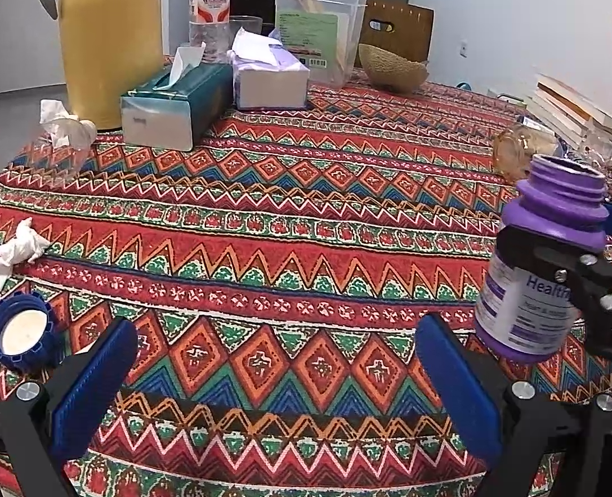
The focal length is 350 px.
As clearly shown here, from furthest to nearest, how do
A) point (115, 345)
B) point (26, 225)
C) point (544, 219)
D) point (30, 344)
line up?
point (26, 225), point (30, 344), point (544, 219), point (115, 345)

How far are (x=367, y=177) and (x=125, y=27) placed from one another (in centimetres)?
32.5

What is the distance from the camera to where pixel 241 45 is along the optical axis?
0.43 metres

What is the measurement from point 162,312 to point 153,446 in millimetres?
87

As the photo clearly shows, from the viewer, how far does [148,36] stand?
1.084 ft

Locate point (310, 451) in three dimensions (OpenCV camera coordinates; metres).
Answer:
(0.004, 0.104, 0.156)

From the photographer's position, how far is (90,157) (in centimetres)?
31.6

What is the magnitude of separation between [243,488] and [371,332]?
122 mm

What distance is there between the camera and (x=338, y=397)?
0.18 m

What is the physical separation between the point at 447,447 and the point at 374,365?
6.9 centimetres

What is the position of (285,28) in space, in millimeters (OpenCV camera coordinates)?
(-28, -365, 494)

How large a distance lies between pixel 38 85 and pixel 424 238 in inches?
138.60

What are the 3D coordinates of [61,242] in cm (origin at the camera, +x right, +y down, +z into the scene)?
(-19.4, -0.1, 22.7)

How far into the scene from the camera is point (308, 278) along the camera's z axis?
24.0cm

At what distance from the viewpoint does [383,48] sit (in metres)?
1.07

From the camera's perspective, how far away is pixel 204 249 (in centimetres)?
24.7

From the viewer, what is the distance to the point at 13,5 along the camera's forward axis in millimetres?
1602

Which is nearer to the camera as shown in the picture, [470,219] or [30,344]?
[30,344]

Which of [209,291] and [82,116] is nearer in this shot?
[209,291]

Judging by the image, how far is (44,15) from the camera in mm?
1772

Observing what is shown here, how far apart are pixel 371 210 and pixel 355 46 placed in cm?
42.1

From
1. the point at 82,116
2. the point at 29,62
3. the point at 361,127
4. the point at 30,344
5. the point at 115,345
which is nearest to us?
the point at 115,345
